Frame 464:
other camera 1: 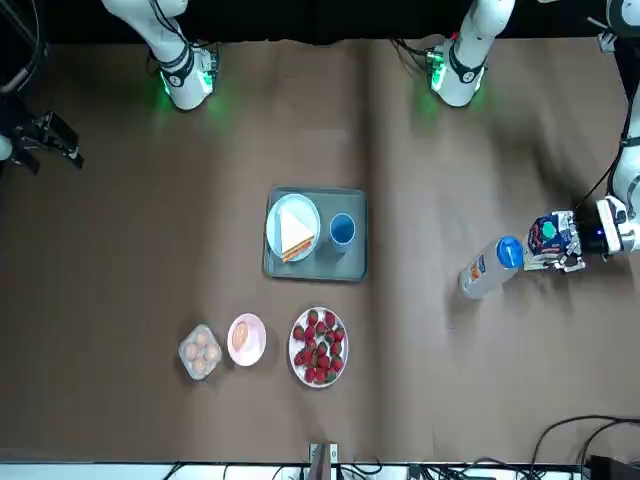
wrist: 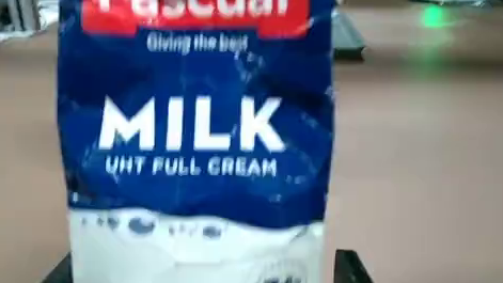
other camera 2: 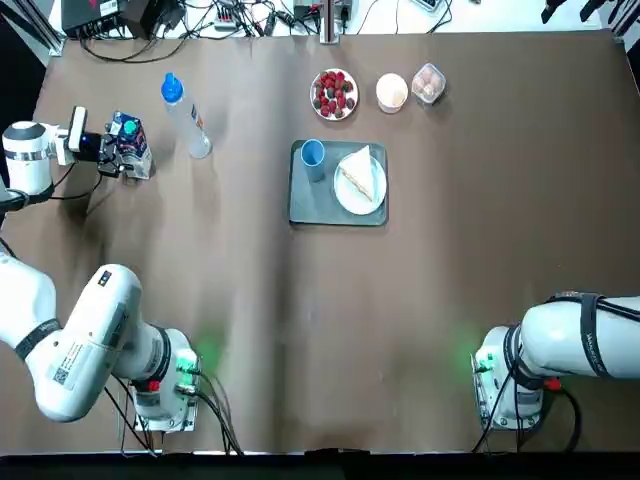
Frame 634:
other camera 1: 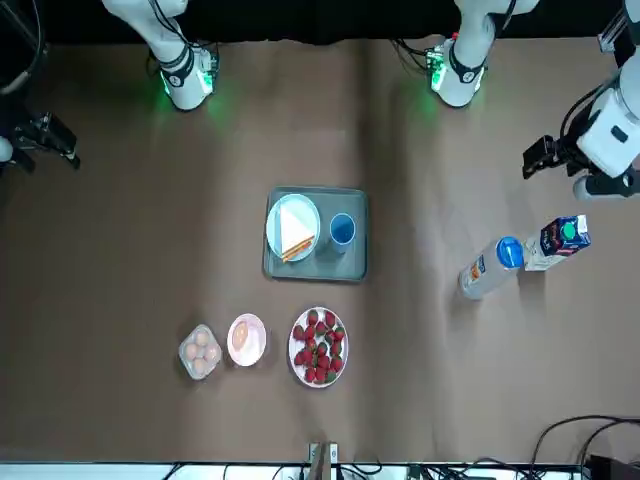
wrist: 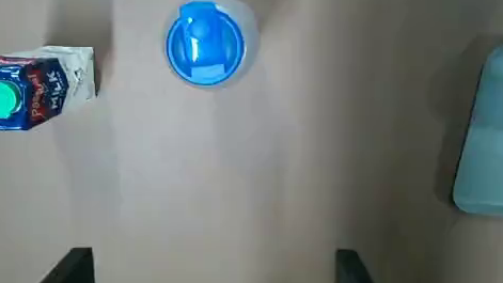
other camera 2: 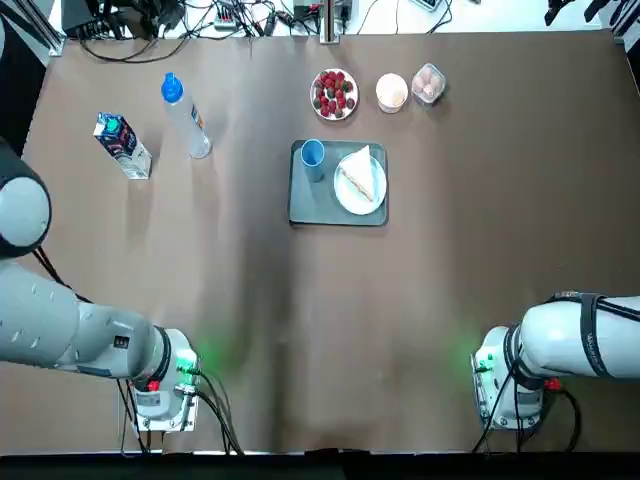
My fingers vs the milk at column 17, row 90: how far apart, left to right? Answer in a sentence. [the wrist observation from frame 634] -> Seen from the wrist camera, the milk at column 17, row 90 is offset from the fingertips by 8.5 inches to the left.
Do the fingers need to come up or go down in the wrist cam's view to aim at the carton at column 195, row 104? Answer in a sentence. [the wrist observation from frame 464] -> Pointing the TCP at the carton at column 195, row 104 means moving it in the image up.
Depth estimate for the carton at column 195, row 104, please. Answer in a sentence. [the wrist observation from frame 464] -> Seen from the camera, the carton at column 195, row 104 lies at a depth of 3.8 inches.
